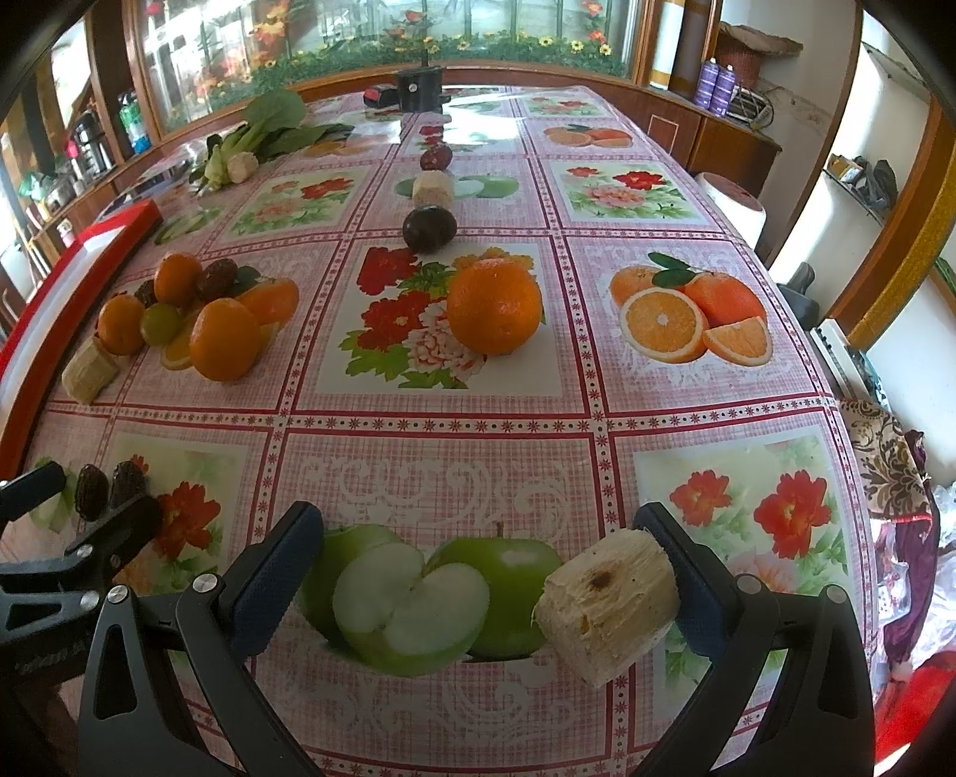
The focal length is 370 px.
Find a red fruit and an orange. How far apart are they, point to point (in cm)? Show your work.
Red fruit: pixel (435, 157), depth ≈ 22.9 cm
Orange: pixel (495, 305), depth ≈ 12.6 cm
Gap across the image ≈ 15.0 cm
Depth gap = 22.9 − 12.6 = 10.3 cm
Straight-line distance = √(gap across the image² + depth gap²) = √(15.0² + 10.3²) = 18.2 cm
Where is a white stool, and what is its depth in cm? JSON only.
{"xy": [732, 201], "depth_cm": 75.4}
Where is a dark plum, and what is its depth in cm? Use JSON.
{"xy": [429, 228], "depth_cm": 17.0}
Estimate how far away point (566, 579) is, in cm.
7.7
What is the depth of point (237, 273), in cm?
17.2
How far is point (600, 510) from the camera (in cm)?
11.1
